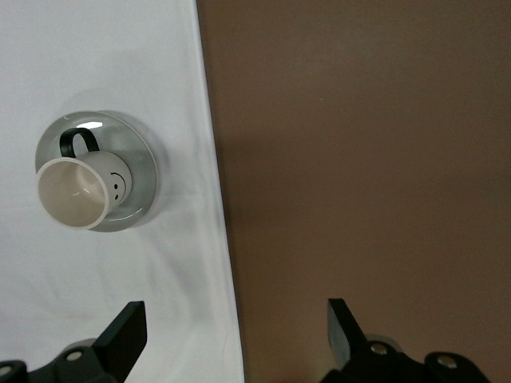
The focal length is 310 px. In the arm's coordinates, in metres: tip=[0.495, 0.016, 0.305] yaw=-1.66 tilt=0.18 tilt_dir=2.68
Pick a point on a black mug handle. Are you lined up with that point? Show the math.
Black mug handle: pixel (66, 137)
Going straight down, the gripper lands at: (261, 175)
Gap right in the picture ≈ -0.243 m
Gap up in the picture ≈ 0.066 m
Picture right, in the arm's axes = (cos(yaw), sin(yaw)) = (cos(-1.66), sin(-1.66)) = (-0.089, -0.996)
Picture up, in the arm's axes = (-sin(yaw), cos(yaw)) = (0.996, -0.089)
Move = gap right * picture right + gap up * picture up = -0.243 * (-0.089, -0.996) + 0.066 * (0.996, -0.089) = (0.087, 0.236) m
Goal = tip + move = (0.495, 0.016) + (0.087, 0.236) = (0.582, 0.252) m
Length of the move = sqrt(0.087^2 + 0.236^2) = 0.252 m
Lined up (within 0.02 m)? 0.252 >= 0.02, so no
